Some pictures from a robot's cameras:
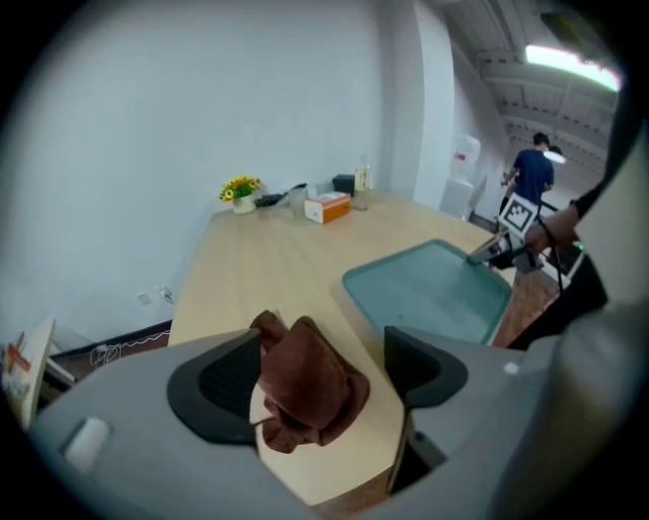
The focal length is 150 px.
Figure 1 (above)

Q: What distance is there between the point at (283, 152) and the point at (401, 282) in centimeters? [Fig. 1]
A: 85.6 centimetres
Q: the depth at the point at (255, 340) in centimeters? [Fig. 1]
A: 7.3 centimetres
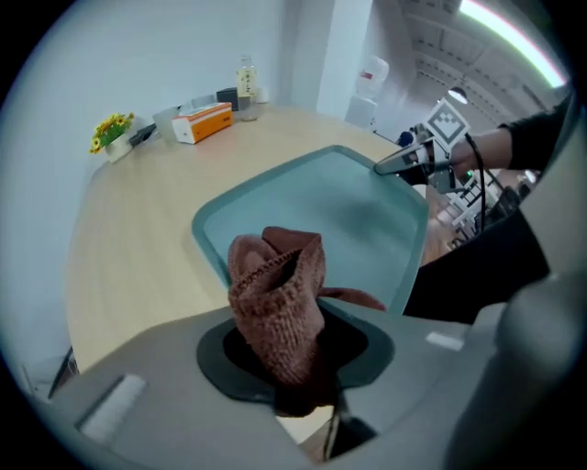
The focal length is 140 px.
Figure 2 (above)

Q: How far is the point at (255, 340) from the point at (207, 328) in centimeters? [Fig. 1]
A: 21.5 centimetres
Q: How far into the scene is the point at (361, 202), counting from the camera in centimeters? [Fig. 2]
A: 20.3 centimetres
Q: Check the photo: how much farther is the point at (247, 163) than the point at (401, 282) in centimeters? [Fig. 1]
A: 39.8 centimetres
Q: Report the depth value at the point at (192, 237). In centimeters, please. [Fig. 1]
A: 69.3 centimetres
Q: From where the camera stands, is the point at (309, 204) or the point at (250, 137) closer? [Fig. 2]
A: the point at (309, 204)
